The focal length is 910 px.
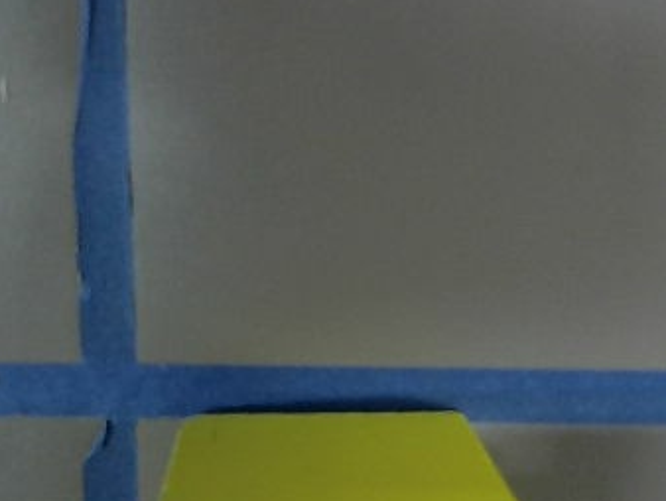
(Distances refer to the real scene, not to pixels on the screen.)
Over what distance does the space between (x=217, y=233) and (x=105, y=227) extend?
2.0 centimetres

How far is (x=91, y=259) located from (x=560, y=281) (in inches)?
3.20

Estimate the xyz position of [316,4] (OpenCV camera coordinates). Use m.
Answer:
(-0.003, -0.041, 0.151)

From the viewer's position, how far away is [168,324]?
0.524 feet

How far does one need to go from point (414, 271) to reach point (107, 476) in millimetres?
67

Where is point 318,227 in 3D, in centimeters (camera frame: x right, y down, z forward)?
(-0.3, -0.4, 15.8)

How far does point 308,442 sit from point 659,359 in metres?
0.065

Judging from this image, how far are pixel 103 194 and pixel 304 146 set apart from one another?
0.036 meters

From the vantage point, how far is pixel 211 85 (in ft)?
0.502

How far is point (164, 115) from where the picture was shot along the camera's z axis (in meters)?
0.153

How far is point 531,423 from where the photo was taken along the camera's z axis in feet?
0.542

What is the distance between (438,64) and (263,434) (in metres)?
0.067

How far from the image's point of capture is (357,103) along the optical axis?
15.4 centimetres

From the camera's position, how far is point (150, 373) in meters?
0.161

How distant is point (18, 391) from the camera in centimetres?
16.1

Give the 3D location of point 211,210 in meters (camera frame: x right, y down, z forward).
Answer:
(-0.021, -0.007, 0.157)

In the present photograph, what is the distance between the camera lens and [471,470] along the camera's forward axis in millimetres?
133

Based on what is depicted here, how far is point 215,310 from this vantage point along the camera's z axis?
0.160 m
